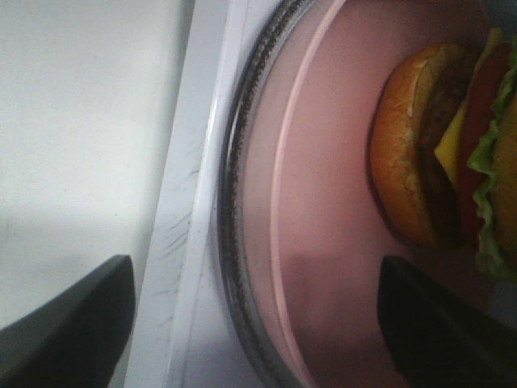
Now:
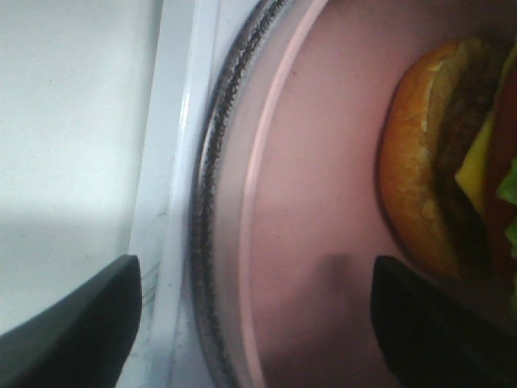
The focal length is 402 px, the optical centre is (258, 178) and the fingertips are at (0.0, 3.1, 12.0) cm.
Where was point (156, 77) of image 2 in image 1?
[185, 70]
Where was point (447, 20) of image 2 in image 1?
[431, 27]
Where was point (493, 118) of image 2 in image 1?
[466, 106]
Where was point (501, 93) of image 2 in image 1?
[473, 86]
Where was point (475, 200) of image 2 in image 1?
[449, 171]
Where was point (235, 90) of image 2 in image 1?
[260, 72]
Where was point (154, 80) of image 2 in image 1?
[183, 74]
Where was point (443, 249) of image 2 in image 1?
[421, 217]
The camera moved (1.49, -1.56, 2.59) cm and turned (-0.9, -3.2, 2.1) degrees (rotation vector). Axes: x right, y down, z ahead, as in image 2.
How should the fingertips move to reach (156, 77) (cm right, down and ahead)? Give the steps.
In image 1: (185, 70)
Lens distortion: small
With the camera's turn undone = (185, 70) rotated by (0.9, 3.2, -2.1) degrees = (204, 67)
Disparity in x = 204 − 156 = 48 px
Pixels from centre = 204 − 258 = -54 px
Depth = (focal length × move right − pixels from centre × move ahead) ÷ disparity = (402 × 1.49 − (-54) × 2.59) ÷ 48 = (598.98 − (-139.86)) ÷ 48 = 738.84 ÷ 48 = 15.4 cm
Right of the camera = (x − centre x) × depth ÷ focal length = (156 − 258) × 15.4 ÷ 402 = -3.9 cm
Down from the camera = (y − centre y) × depth ÷ focal length = (77 − 178) × 15.4 ÷ 402 = -3.9 cm
From the fingertips = (right, down, depth) − fingertips = (-3.9, -3.9, 15.4) − (0.0, 3.1, 12.0) = (-3.9, -7.0, 3.4) cm
Between the fingers? no
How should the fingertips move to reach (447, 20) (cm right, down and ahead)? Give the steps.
In image 1: (431, 27)
Lens distortion: small
With the camera's turn undone = (431, 27) rotated by (0.9, 3.2, -2.1) degrees = (453, 9)
Disparity in y = 9 − 20 = -11 px
Pixels from centre = 9 − 178 = -169 px
Depth = (focal length × move down − pixels from centre × move ahead) ÷ disparity = (402 × (-1.56) − (-169) × 2.59) ÷ (-11) = (-627.12 − (-437.71)) ÷ (-11) = -189.41 ÷ (-11) = 17.2 cm
Right of the camera = (x − centre x) × depth ÷ focal length = (447 − 258) × 17.2 ÷ 402 = 8.1 cm
Down from the camera = (y − centre y) × depth ÷ focal length = (20 − 178) × 17.2 ÷ 402 = -6.8 cm
From the fingertips = (right, down, depth) − fingertips = (8.1, -6.8, 17.2) − (0.0, 3.1, 12.0) = (8.1, -9.9, 5.2) cm
Between the fingers? no
